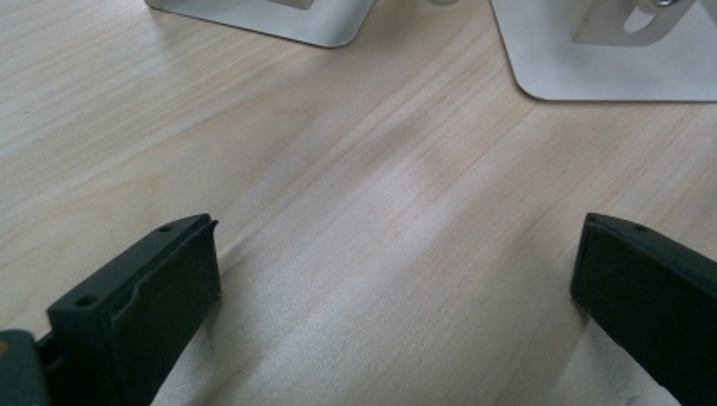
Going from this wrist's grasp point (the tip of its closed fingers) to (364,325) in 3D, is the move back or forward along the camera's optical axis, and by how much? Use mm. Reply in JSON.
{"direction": "back", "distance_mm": 21}

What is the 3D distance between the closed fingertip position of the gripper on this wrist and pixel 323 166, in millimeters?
28

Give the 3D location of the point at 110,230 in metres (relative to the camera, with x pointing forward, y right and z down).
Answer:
(0.103, -0.070, 0.008)

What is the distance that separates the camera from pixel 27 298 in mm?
94

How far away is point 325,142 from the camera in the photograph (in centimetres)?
11.8

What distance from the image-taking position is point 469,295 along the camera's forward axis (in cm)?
9.6

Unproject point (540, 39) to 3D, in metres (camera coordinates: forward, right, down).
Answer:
(0.139, 0.069, -0.062)

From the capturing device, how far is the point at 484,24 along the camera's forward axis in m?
0.144

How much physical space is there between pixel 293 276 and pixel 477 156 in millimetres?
67

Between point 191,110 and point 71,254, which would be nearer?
point 71,254

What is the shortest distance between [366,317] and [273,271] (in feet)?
0.090

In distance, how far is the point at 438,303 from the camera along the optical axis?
95 mm

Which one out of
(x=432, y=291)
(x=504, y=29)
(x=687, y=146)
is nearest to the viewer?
(x=432, y=291)

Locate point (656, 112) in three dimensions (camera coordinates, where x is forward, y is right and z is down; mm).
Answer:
(125, 102, -31)

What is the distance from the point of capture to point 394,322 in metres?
0.093

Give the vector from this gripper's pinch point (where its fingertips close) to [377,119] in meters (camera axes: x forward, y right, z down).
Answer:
(0.009, -0.003, -0.035)

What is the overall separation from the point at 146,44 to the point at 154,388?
12.6 cm

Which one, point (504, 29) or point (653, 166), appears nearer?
point (653, 166)

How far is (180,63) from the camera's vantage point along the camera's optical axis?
133mm

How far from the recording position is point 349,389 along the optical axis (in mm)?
86

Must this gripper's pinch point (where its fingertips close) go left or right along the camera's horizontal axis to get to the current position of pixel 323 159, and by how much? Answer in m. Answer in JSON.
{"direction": "left", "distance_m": 0.020}

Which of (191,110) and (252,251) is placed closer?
(252,251)

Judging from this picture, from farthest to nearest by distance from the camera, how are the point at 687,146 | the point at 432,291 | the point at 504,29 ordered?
the point at 504,29, the point at 687,146, the point at 432,291

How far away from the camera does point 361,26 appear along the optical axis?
14.3 cm

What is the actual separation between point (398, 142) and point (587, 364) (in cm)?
7.9

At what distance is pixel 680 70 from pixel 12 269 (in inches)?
8.75

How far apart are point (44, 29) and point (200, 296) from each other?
0.453 ft
